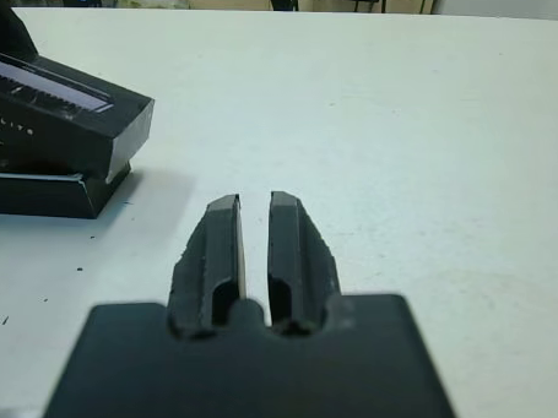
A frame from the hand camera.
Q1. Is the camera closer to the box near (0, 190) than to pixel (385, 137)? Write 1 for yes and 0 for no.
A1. 1

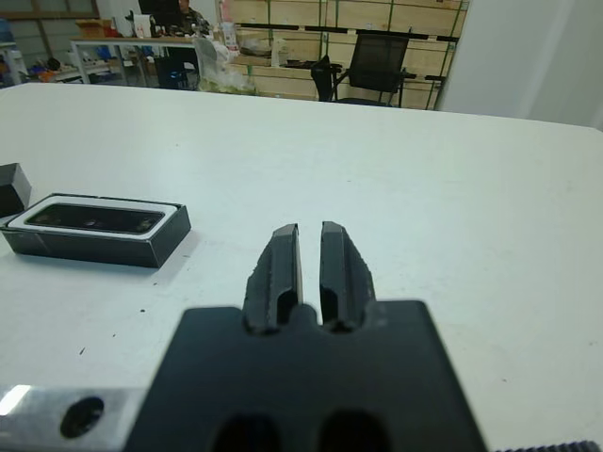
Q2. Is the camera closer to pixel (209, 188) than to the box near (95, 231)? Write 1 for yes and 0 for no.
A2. 0

